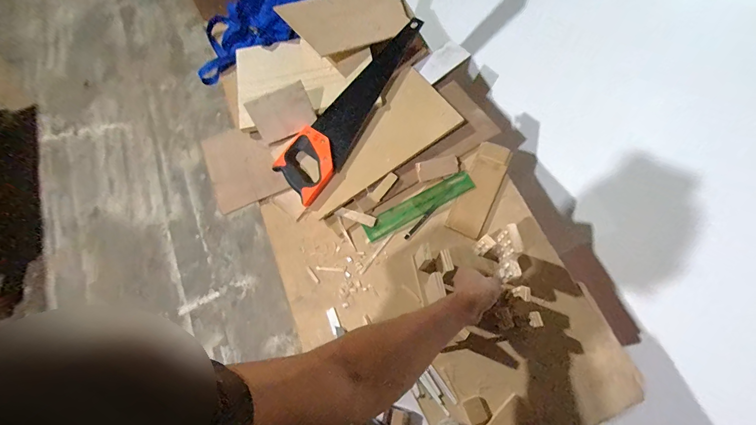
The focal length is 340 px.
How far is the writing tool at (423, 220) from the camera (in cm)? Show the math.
Opposite edges: (435, 205), (406, 239)
True size across the view ~ 9.7 cm
Size in the image = sqrt((435 - 406)**2 + (239 - 205)**2) = 45 px
Distance from the camera = focal length * true size / size in the image = 340 * 9.7 / 45 = 73.3 cm
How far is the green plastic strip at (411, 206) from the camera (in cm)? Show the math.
Opposite edges: (365, 234), (470, 178)
True size across the view ~ 25.6 cm
Size in the image = sqrt((470 - 365)**2 + (234 - 178)**2) = 119 px
Distance from the camera = focal length * true size / size in the image = 340 * 25.6 / 119 = 73.1 cm
